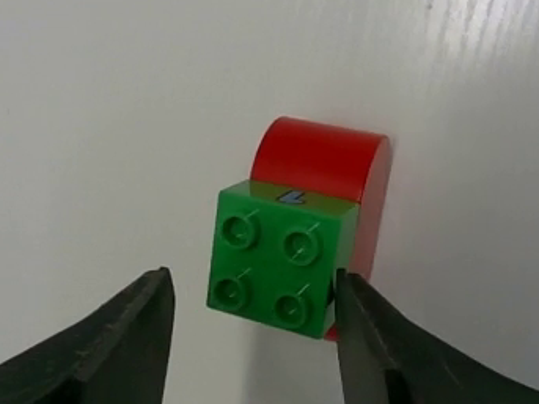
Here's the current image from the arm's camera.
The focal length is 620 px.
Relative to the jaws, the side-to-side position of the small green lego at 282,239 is 0.7 cm right.
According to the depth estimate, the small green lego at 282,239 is 14.9 cm from the camera.
